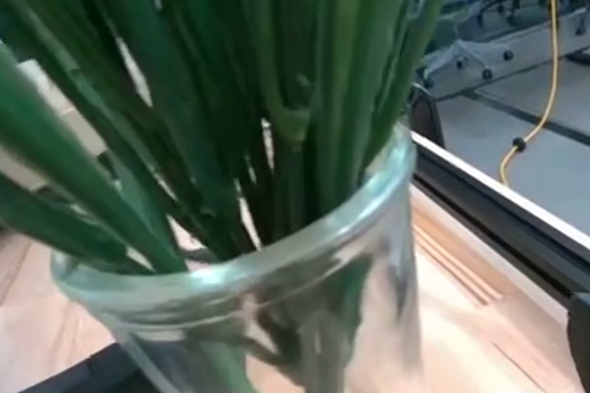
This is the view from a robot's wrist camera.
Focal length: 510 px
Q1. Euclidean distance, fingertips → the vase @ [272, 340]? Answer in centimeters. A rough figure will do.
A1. The vase @ [272, 340] sits 5 cm from the gripper's fingertips.

